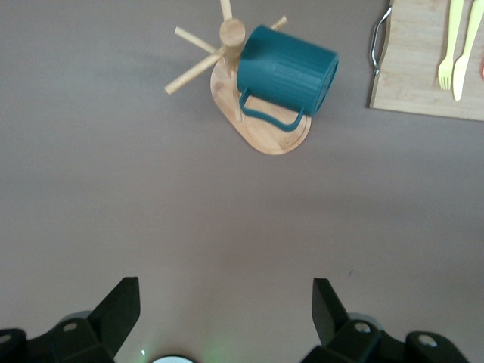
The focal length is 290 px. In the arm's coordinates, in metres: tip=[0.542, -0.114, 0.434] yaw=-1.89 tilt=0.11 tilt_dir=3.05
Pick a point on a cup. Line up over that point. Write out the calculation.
Cup: pixel (287, 72)
Spot straight below the gripper: (233, 173)
Error right in the picture ~ 0.066 m
Error up in the picture ~ 0.149 m
Picture right, in the arm's axes = (cos(yaw), sin(yaw)) = (cos(-1.89), sin(-1.89)) = (-0.314, -0.949)
Picture up, in the arm's axes = (-sin(yaw), cos(yaw)) = (0.949, -0.314)
Move = error right * picture right + error up * picture up = 0.066 * (-0.314, -0.949) + 0.149 * (0.949, -0.314) = (0.121, -0.109) m
New position = tip + move = (0.542, -0.114) + (0.121, -0.109) = (0.663, -0.223) m
Distance to move = sqrt(0.121**2 + (-0.109)**2) = 0.163 m
Lined up before moving (within 0.02 m)? 0.163 >= 0.02, so no
